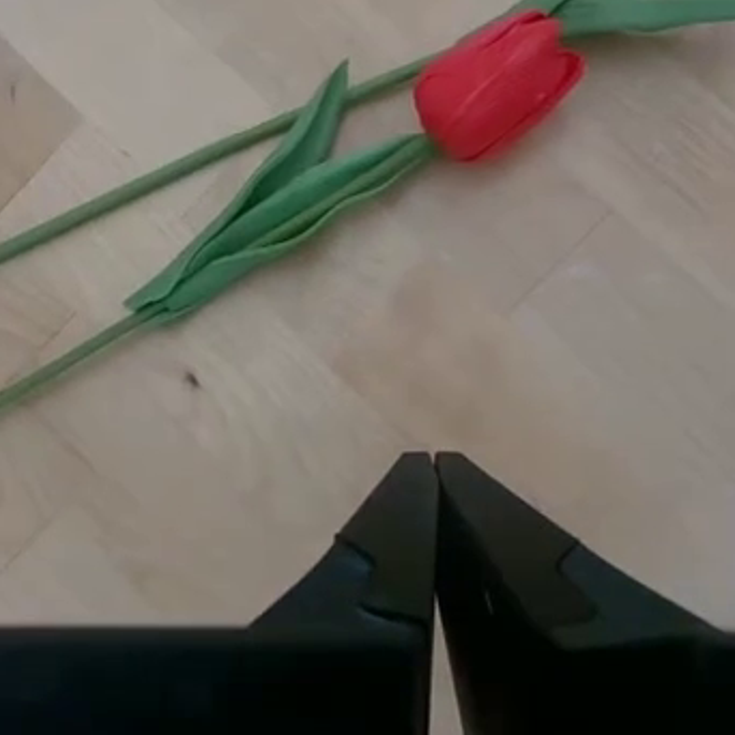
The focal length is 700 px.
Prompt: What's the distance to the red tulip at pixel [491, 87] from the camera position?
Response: approx. 7.5 in

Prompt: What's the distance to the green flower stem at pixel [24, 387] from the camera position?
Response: approx. 9.2 in

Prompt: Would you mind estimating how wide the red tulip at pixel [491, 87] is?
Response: approx. 1.7 in

